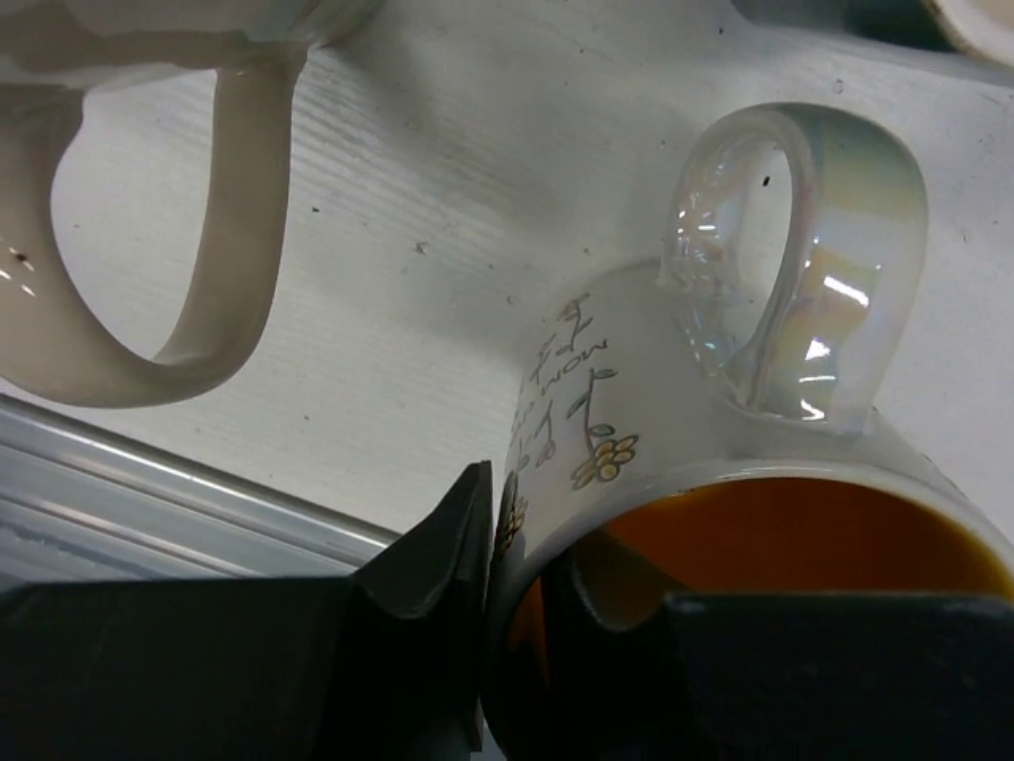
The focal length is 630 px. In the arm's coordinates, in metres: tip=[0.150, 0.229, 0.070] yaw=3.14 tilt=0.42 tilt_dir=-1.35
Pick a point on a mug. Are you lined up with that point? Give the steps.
Mug: at (43, 87)
Where the gripper would land: (513, 465)
Error right in the picture ≈ -0.044 m
Error up in the picture ≈ 0.082 m
Picture right, in the arm's axes = (cos(yaw), sin(yaw)) = (cos(3.14), sin(3.14)) = (-1.000, 0.002)
Picture up, in the arm's axes = (-sin(yaw), cos(yaw)) = (-0.002, -1.000)
Move = error right × picture right + error up × picture up = -0.044 × (-1.000, 0.002) + 0.082 × (-0.002, -1.000) = (0.044, -0.082) m
Goal = tip + move = (0.150, 0.229) + (0.044, -0.082) = (0.194, 0.147) m
Length of the move = √(0.044² + (-0.082)²) = 0.093 m
Lined up (within 0.02 m)? 0.093 ≥ 0.02, so no
